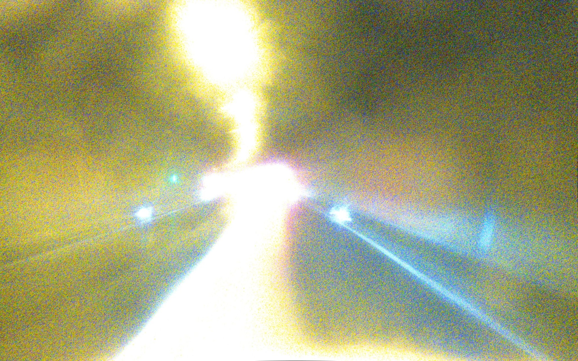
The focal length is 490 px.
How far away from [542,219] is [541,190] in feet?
1.37

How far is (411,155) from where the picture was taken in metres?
14.7

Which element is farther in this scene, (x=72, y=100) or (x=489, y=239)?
(x=72, y=100)

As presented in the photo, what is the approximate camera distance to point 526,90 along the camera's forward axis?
26.1 feet

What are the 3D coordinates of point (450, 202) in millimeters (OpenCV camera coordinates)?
(3616, 545, 11235)

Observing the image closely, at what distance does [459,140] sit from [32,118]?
10484 millimetres

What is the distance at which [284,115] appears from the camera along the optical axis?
93.6 feet

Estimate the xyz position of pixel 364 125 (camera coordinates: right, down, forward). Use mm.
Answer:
(3022, -2105, 20690)

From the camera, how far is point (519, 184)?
8278 mm

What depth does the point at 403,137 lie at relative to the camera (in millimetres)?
15289

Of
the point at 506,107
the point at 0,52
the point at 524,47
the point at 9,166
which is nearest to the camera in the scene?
the point at 524,47

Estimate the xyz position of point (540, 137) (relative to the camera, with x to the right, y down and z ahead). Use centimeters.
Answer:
(382, -59, 753)

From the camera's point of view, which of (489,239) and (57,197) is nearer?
(489,239)

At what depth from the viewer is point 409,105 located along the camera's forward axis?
13.7 meters

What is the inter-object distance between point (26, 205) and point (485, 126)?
36.0 feet

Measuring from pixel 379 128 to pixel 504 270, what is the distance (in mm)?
10682

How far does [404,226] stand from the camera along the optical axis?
14.4 metres

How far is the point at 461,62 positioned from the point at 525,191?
3.27 metres

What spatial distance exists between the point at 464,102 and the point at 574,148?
151 inches

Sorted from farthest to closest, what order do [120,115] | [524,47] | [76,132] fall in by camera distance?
[120,115], [76,132], [524,47]

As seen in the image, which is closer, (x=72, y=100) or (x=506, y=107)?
(x=506, y=107)

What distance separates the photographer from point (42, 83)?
1267 centimetres

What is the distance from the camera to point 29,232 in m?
12.0
